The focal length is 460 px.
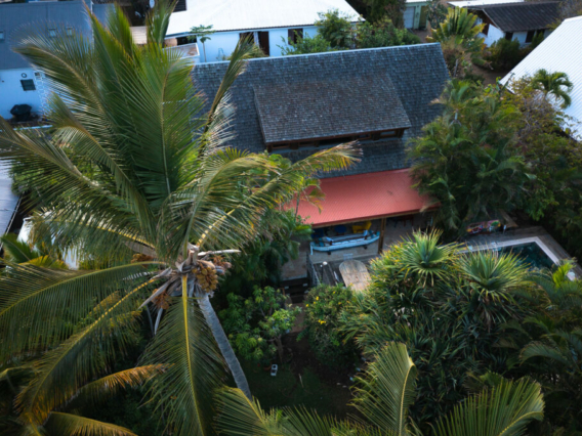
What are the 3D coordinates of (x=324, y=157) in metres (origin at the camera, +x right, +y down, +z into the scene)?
(0.66, -1.20, 9.11)

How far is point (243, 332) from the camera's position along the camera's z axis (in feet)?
40.6

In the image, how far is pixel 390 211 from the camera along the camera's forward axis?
17.2 meters

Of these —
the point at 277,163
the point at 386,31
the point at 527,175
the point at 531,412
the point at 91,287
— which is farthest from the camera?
the point at 386,31

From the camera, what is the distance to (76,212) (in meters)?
7.89

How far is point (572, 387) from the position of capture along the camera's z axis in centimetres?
861

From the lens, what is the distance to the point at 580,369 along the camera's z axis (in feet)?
27.7

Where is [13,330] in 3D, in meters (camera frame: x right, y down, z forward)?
(-4.28, 1.74, 7.29)

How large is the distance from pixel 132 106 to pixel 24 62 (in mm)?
23197

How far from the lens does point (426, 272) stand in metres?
10.3

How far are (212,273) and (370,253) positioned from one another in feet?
35.6

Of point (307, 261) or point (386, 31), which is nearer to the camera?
point (307, 261)

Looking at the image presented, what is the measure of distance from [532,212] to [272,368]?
11.1 metres

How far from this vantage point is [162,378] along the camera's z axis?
732 cm

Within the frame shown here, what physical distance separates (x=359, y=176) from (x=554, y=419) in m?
11.6

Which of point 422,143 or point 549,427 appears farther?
point 422,143

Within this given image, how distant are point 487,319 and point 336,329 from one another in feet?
12.7

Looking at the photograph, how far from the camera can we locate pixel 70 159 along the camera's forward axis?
8.40 m

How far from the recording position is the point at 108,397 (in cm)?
988

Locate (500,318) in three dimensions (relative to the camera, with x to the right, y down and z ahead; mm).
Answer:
(4538, 2186, 9946)

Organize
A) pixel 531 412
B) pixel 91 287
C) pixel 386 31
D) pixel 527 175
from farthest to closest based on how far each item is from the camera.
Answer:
pixel 386 31
pixel 527 175
pixel 91 287
pixel 531 412

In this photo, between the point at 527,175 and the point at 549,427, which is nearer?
the point at 549,427

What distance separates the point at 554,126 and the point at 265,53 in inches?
710
